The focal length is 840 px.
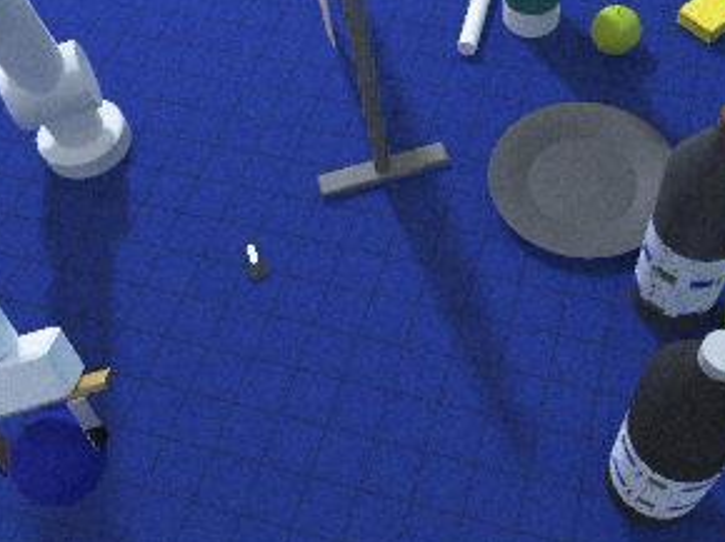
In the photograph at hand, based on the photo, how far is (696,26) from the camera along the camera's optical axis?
1051 mm

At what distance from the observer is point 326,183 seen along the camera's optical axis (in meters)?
1.015

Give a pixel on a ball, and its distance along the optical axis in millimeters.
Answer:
(56,460), 597 millimeters

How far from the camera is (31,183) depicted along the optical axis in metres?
1.088

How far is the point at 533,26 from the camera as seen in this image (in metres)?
1.088

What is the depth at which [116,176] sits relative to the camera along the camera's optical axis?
3.533 feet

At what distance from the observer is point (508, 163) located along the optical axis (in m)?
0.994

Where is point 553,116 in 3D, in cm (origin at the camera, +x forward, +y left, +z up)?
(101.8, -24.0, 19.4)

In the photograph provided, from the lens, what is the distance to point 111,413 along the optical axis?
919 mm

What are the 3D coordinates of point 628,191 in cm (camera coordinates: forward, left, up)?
(96.2, -31.6, 9.5)

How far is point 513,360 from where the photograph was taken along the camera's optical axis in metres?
0.884
